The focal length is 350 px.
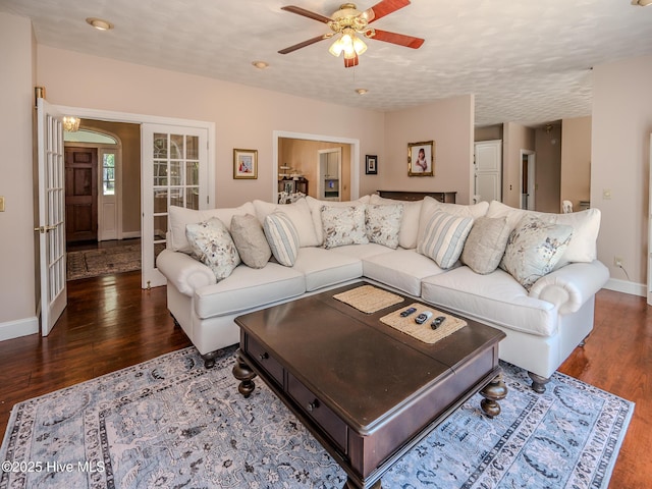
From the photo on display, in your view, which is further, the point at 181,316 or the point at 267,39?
the point at 267,39

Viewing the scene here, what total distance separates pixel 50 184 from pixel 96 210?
543cm

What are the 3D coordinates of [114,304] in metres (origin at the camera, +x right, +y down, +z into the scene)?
(-2.23, 0.63, 3.68)

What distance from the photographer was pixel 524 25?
2912 mm

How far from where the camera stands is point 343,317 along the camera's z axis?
195 centimetres

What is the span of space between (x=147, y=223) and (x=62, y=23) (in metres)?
2.06

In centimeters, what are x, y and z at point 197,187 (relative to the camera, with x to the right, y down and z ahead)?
(-166, -73, 450)

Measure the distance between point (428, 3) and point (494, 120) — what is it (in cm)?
526

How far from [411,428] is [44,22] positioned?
4.02 metres

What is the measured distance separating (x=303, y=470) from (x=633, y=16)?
3.98 metres

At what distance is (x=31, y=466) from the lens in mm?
1529

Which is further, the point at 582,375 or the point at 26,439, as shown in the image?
the point at 582,375

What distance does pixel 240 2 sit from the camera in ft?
8.40

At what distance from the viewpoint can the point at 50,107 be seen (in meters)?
2.87

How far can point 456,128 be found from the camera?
5.31 meters

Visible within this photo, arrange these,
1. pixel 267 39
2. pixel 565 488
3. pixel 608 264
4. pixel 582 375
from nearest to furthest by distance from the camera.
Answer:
pixel 565 488, pixel 582 375, pixel 267 39, pixel 608 264

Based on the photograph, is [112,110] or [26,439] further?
[112,110]

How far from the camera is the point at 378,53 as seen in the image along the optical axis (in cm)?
355

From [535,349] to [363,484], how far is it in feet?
4.81

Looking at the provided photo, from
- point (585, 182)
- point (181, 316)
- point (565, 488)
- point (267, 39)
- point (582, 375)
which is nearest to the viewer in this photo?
point (565, 488)

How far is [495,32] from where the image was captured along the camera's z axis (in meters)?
3.03

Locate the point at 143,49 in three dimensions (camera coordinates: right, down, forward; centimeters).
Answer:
(-181, -193, 345)

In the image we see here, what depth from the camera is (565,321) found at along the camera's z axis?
218cm
